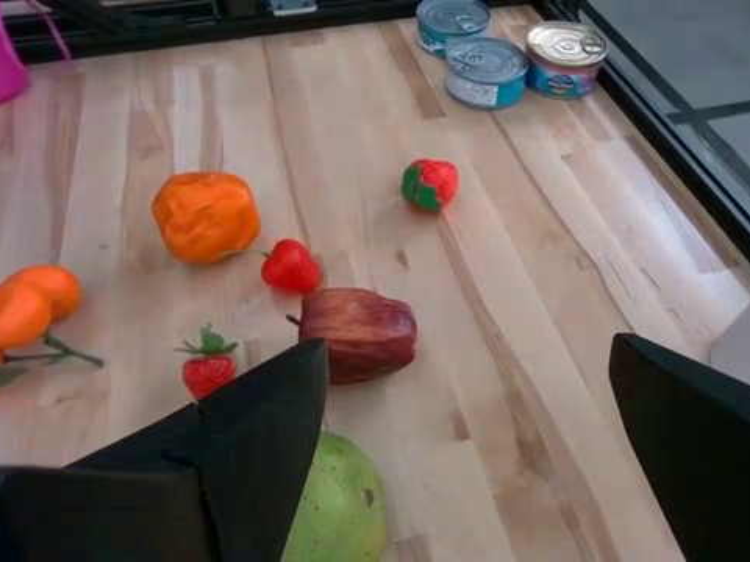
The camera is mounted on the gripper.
[INFO] left or right from the fingertips to the pear at (333, 508): left
[INFO] tool tip to the pear at (333, 508) along axis (metres): 0.09
[INFO] the pear at (333, 508) vertical alignment error from the gripper axis, hand camera (metres; use signs: + is up): -0.13
